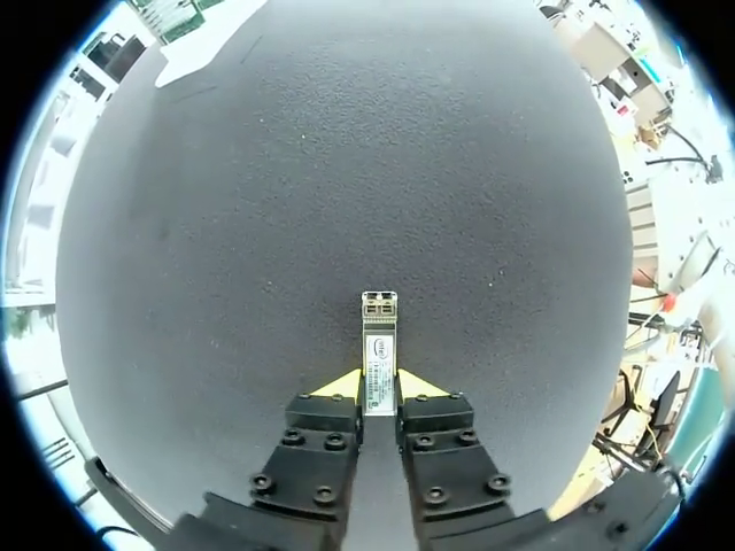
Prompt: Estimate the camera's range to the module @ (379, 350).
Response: 9.7 cm

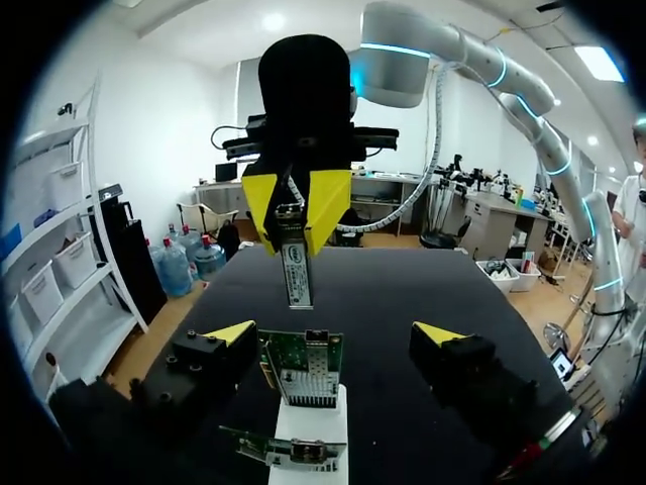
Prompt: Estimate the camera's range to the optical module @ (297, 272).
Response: 11.0 cm

